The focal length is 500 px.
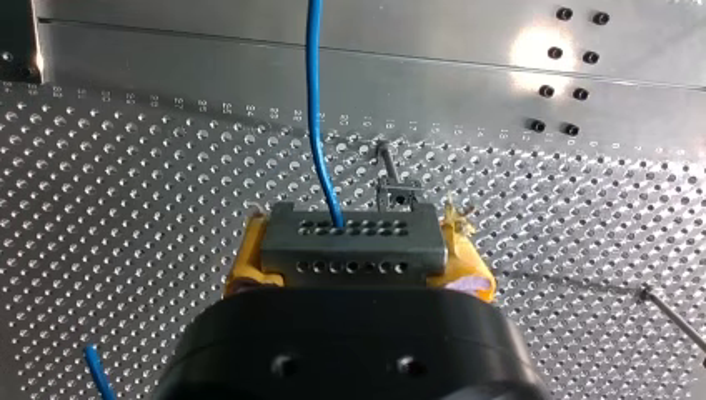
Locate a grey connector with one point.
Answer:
[350,234]

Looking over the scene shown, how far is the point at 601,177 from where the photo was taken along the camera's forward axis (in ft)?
1.491

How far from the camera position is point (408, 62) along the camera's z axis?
414 millimetres

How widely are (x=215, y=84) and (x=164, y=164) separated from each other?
3.41 inches

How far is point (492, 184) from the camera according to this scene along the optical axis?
0.458 m

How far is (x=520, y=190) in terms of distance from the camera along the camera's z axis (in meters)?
0.458

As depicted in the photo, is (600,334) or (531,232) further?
(600,334)

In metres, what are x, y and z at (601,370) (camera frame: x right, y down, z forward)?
(0.268, 0.177, 0.537)

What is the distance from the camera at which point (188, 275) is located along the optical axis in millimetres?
481

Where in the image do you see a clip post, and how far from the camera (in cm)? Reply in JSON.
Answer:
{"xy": [392, 187], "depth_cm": 33.3}

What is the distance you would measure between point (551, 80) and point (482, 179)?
0.100 m

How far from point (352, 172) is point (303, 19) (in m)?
0.134

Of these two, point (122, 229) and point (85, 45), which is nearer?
point (85, 45)

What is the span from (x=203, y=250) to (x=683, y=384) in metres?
0.532

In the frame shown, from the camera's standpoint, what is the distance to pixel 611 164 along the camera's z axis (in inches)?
17.73

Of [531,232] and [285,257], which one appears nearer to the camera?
[285,257]

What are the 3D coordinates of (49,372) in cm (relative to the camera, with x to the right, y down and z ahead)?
(-31.5, 17.4, 52.1)

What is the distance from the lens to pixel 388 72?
416 millimetres

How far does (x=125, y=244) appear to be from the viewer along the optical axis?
0.469 m

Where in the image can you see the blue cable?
(313, 109)
